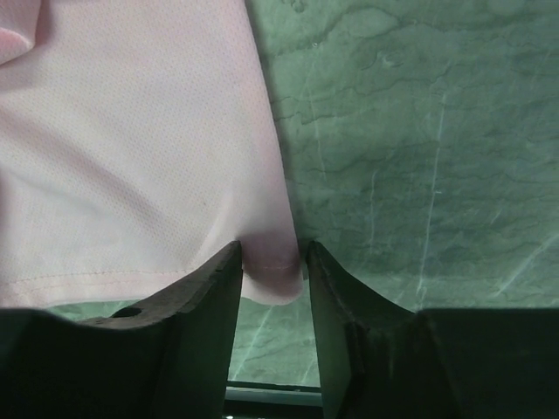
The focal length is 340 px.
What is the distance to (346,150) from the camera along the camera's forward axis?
127 millimetres

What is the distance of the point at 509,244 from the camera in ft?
0.462

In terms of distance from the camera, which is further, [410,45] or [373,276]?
[373,276]

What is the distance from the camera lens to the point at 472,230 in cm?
13.9

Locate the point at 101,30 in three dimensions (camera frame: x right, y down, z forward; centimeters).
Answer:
(-6.1, -5.9, 11.2)

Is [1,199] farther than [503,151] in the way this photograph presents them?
Yes

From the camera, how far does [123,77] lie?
121 millimetres

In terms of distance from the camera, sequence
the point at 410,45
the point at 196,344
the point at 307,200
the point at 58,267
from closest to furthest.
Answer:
the point at 196,344
the point at 410,45
the point at 307,200
the point at 58,267

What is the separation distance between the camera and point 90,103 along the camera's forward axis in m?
0.127

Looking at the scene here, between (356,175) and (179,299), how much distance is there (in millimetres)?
79

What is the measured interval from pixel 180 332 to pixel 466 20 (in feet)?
0.381

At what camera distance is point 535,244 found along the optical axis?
14.0 cm

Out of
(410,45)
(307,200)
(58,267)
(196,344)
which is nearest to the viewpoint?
(196,344)

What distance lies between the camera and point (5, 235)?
6.39 inches

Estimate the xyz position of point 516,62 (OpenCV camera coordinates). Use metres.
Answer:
(0.073, -0.046, 0.107)

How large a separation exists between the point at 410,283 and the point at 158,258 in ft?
0.386

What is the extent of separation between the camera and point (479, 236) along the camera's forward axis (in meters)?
0.140

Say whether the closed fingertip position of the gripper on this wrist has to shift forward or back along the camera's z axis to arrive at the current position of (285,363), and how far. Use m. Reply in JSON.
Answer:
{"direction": "forward", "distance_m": 0.043}

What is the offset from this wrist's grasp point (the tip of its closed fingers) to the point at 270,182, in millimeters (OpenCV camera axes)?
(-1, -29, -14)

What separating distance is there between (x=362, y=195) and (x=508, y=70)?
0.063 meters

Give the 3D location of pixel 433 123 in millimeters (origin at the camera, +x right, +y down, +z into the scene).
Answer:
(51, -29, 119)

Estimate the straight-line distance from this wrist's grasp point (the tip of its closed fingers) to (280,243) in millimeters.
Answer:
4

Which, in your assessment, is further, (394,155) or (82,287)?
(82,287)

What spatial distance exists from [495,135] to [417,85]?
0.034m

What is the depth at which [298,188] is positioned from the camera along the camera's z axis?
13.6 cm

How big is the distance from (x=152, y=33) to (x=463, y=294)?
0.540ft

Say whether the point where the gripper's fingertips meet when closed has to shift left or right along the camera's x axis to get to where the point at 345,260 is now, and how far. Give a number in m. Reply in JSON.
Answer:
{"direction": "right", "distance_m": 0.031}
